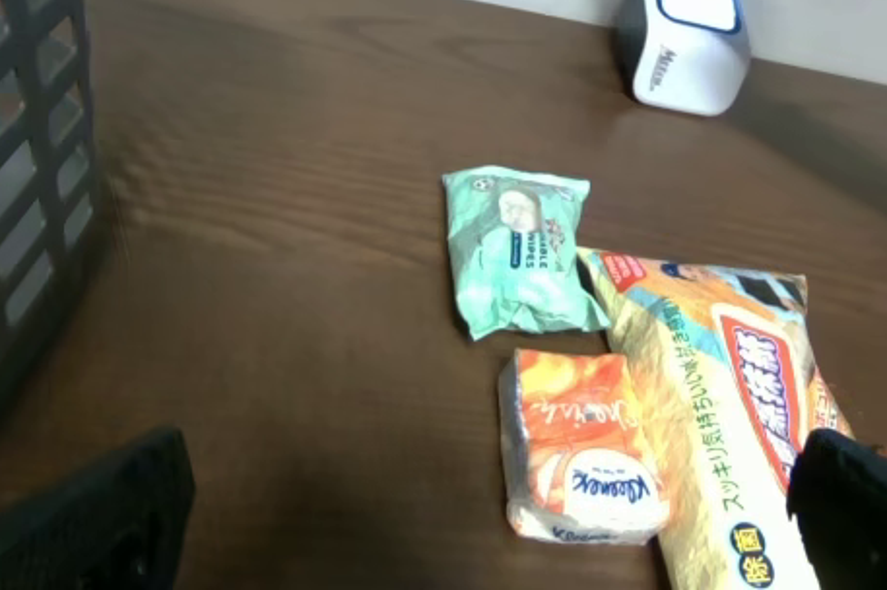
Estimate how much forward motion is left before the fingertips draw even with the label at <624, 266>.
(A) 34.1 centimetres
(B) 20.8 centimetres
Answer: B
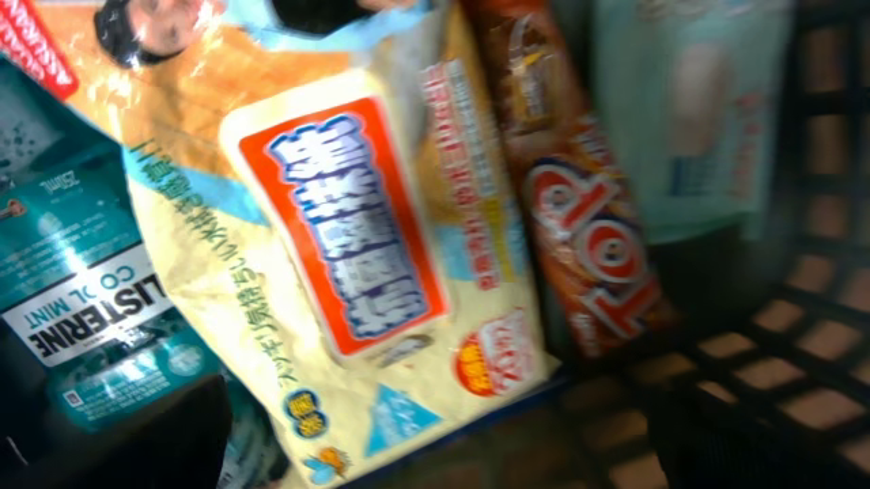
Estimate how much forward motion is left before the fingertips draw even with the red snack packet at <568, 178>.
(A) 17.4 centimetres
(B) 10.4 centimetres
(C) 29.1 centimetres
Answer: B
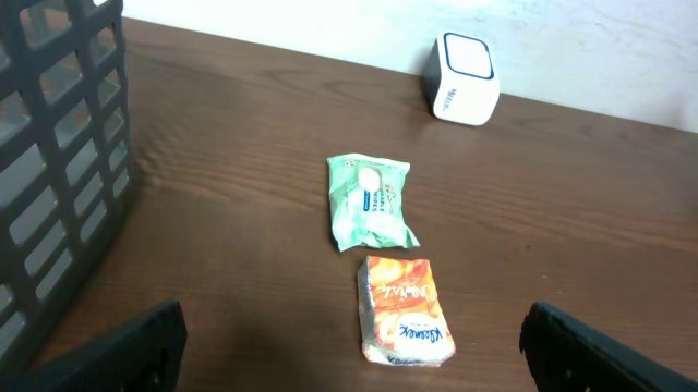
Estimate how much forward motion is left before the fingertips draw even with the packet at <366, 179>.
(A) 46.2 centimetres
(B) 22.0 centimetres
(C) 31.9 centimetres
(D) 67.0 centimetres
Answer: B
